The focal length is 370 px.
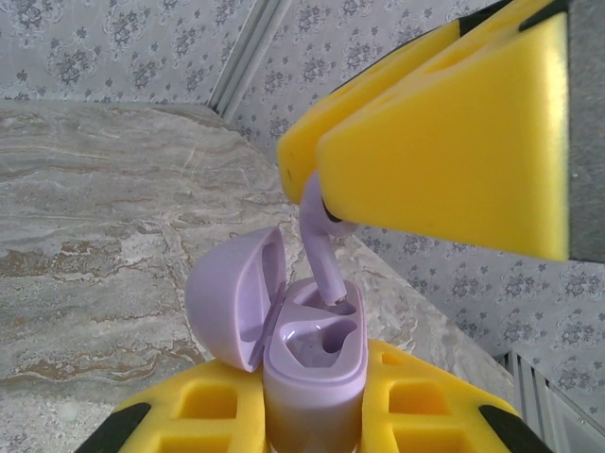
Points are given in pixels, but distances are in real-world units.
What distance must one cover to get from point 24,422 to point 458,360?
0.51 metres

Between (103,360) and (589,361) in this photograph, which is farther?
(589,361)

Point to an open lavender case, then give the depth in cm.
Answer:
[312, 373], 6.5 cm

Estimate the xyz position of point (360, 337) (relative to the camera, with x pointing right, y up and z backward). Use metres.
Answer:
(0.011, -0.022, -0.075)

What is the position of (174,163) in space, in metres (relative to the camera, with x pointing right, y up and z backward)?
(-0.181, 0.087, -0.505)

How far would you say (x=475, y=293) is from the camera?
2.160 feet

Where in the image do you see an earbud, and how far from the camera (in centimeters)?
[319, 247], 8.3 centimeters

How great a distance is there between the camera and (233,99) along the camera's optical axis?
759 mm

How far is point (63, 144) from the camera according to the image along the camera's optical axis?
41.2 centimetres

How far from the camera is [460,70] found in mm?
52

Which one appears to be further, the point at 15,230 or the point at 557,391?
the point at 557,391

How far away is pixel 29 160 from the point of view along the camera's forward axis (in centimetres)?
36.8

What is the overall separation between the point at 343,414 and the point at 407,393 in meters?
0.01

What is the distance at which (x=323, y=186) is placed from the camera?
0.07m

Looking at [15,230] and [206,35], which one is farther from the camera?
[206,35]

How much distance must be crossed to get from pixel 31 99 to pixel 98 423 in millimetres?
423

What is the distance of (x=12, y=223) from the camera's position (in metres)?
0.31

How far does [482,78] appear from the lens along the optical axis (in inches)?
2.00

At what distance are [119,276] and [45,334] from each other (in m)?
0.08
